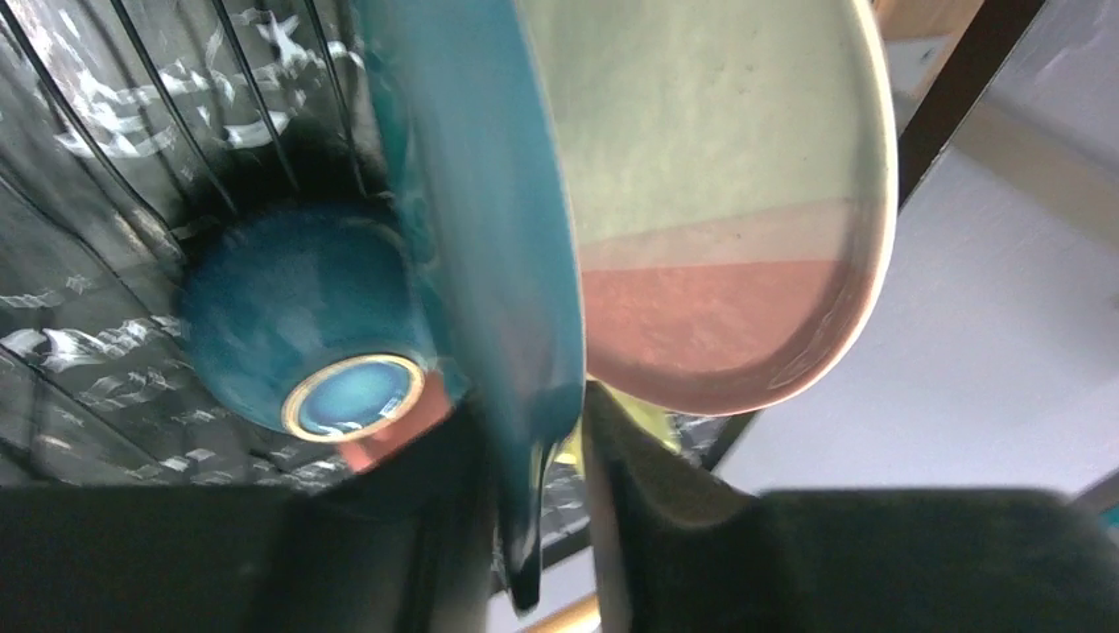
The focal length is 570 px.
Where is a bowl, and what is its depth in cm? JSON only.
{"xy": [297, 317], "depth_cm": 22.3}
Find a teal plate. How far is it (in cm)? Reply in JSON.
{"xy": [487, 224], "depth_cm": 11.1}
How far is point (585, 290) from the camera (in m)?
0.23
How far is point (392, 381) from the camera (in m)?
0.26
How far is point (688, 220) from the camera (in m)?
0.16
